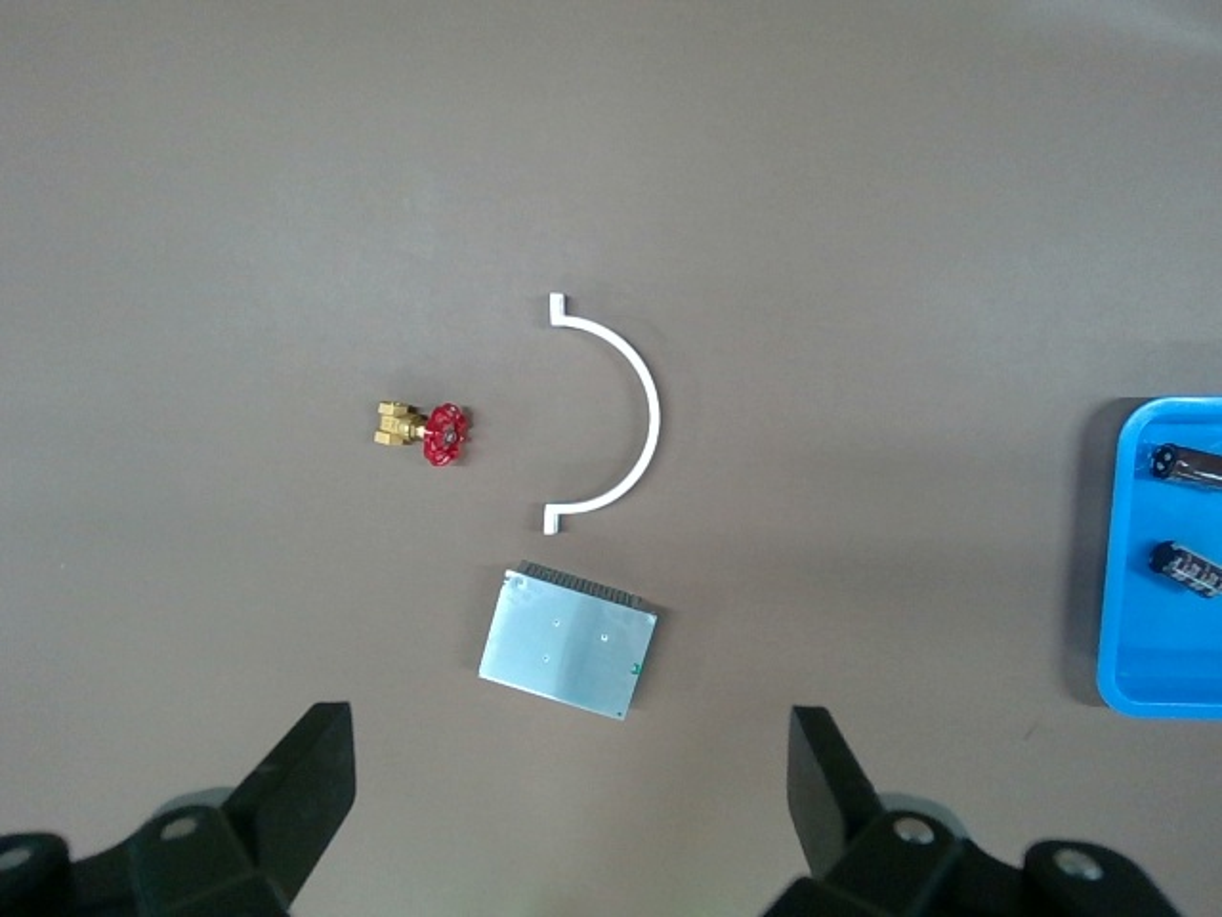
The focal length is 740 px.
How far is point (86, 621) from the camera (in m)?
0.684
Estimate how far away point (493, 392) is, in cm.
62.9
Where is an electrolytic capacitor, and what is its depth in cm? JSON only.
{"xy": [1173, 558], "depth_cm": 58.9}
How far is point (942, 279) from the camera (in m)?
0.592
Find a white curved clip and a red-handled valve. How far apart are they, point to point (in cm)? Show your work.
White curved clip: at (562, 319), depth ~ 59.5 cm
Red-handled valve: at (443, 434), depth ~ 59.7 cm
Gap in the image plane ~ 13.3 cm
Depth gap = 59.7 - 59.5 = 0.2 cm
Distance = sqrt(gap in the image plane**2 + depth gap**2) = sqrt(13.3**2 + 0.2**2) = 13.3 cm
